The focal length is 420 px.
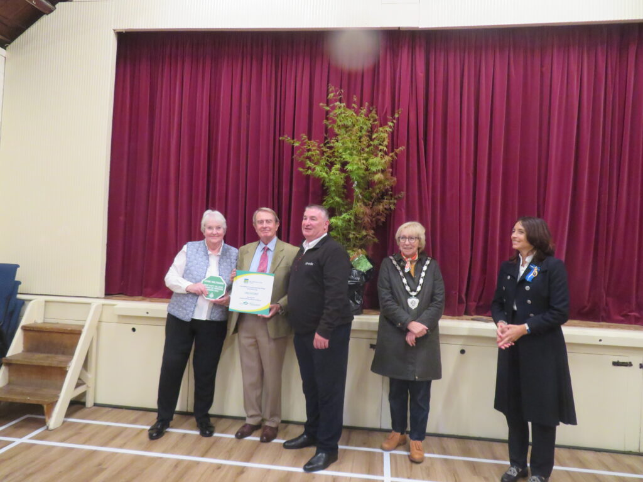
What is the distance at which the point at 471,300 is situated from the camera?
3.36 meters

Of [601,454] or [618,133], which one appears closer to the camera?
[601,454]

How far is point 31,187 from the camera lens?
3.55 m

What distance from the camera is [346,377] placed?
9.98 feet

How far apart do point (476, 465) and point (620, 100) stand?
116 inches

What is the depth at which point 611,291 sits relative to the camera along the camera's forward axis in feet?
10.8

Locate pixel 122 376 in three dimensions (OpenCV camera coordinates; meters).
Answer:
(-1.56, 1.06, 3.26)

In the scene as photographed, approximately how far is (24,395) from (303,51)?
339 centimetres

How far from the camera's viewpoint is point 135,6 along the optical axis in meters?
3.52

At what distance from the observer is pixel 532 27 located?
3.38m

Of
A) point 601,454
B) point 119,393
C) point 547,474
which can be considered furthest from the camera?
point 119,393

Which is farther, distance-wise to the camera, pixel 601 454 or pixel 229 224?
pixel 229 224

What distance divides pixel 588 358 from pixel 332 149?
2.38m

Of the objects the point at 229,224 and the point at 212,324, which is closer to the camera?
the point at 212,324

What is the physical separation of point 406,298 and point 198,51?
2.84 meters

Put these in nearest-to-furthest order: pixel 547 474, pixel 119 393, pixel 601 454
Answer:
pixel 547 474, pixel 601 454, pixel 119 393

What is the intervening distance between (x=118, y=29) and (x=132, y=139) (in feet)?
2.96

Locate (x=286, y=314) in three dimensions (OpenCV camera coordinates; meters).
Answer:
(-0.24, 0.49, 2.79)

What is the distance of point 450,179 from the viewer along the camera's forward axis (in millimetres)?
3398

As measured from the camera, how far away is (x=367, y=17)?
10.9ft

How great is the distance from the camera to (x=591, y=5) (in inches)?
123

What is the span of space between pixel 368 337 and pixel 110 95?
292 centimetres

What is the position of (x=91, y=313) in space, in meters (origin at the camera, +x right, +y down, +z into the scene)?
(-1.76, 0.55, 3.20)
